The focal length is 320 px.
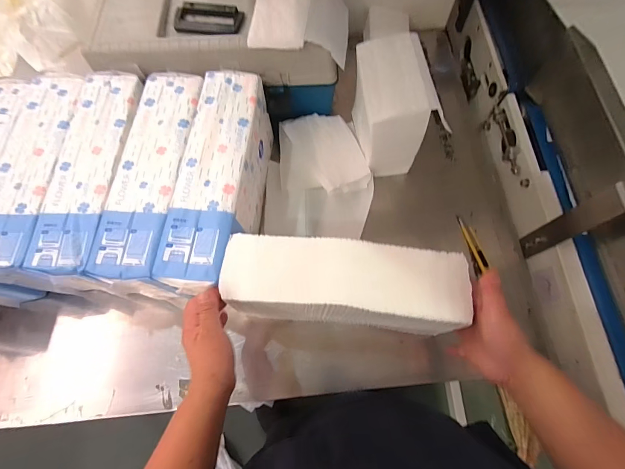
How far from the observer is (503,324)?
1.136 ft

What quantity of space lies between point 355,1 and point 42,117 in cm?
65.4

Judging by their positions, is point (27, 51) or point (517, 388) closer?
point (517, 388)

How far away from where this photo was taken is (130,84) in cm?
51.0

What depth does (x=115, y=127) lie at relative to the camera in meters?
0.480

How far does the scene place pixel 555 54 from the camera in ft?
1.874

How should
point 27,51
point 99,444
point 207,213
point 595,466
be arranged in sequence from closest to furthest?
point 595,466
point 207,213
point 27,51
point 99,444

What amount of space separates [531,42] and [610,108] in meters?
0.263

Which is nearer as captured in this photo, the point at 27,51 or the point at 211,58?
the point at 211,58

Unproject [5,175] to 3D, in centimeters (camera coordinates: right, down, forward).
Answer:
(-43.4, -8.3, 45.9)

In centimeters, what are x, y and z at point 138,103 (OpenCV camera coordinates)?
(-26.5, -20.0, 49.5)

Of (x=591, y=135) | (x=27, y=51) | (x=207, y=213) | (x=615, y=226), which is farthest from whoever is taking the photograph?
(x=27, y=51)

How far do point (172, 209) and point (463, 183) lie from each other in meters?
0.496

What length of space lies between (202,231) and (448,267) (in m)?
0.314

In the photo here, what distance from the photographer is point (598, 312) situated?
503 millimetres

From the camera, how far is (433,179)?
60.1 cm

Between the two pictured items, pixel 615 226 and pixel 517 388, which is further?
pixel 615 226

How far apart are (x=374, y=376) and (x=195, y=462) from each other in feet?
0.931

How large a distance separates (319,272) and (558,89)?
56.3 cm

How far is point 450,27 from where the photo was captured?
2.603 feet

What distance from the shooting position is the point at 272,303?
0.396 metres

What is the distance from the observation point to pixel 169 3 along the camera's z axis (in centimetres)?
54.4

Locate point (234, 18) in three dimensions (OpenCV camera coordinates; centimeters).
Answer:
(-12.5, -34.8, 52.2)
